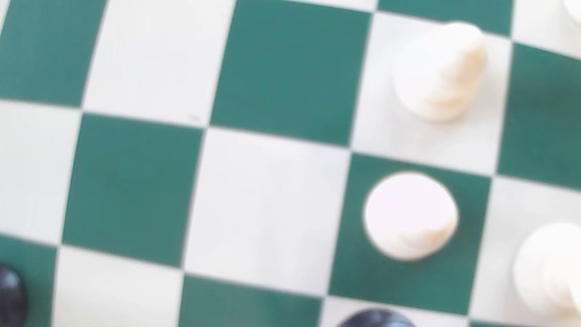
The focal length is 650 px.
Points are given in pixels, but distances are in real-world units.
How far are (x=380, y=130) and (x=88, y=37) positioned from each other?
0.08 m

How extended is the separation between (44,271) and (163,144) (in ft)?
0.16

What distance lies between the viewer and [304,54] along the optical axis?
0.521ft

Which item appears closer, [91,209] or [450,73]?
[450,73]

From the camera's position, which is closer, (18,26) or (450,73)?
(450,73)

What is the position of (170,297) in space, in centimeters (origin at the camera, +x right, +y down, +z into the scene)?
(-3.1, 3.4, 15.8)

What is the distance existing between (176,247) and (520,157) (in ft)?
0.29

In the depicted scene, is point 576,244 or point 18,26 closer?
point 576,244

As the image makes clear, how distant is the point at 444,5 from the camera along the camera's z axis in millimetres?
157

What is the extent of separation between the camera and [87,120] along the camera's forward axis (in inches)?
6.40

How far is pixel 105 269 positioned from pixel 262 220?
0.04 meters

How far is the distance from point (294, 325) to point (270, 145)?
45 millimetres

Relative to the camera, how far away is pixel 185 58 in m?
0.16

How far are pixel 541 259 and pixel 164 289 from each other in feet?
0.31

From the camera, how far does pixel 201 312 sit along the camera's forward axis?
6.21 inches

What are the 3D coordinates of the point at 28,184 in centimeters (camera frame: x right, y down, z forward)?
(-7.5, 0.4, 16.3)

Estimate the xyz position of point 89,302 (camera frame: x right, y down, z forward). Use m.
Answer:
(-0.055, 0.036, 0.160)

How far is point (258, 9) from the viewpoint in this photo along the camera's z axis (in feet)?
0.53

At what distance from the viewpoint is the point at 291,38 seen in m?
0.16

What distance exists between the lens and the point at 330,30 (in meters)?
0.16

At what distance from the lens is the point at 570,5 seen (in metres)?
0.15
